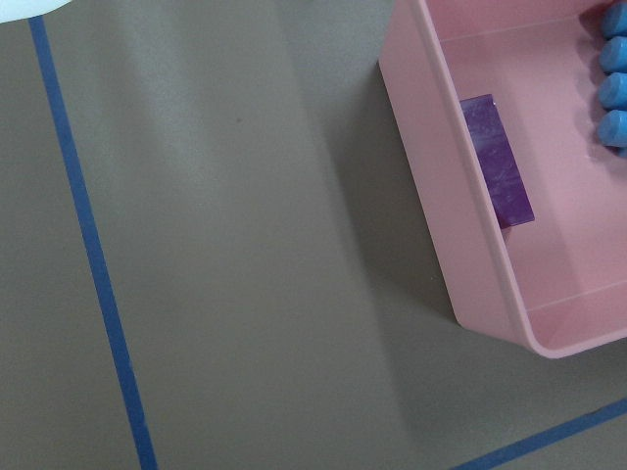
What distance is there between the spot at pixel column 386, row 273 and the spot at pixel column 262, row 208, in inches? I'd say 4.0 in.
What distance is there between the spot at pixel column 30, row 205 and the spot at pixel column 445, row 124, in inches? I'd say 10.9 in.
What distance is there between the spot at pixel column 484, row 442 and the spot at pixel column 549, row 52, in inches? I'd say 12.3 in.
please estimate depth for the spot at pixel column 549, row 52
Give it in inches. 14.8 in.
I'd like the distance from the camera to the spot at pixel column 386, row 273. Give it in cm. That's 33.2 cm.
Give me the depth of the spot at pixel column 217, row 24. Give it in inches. Roughly 13.7 in from the viewpoint.
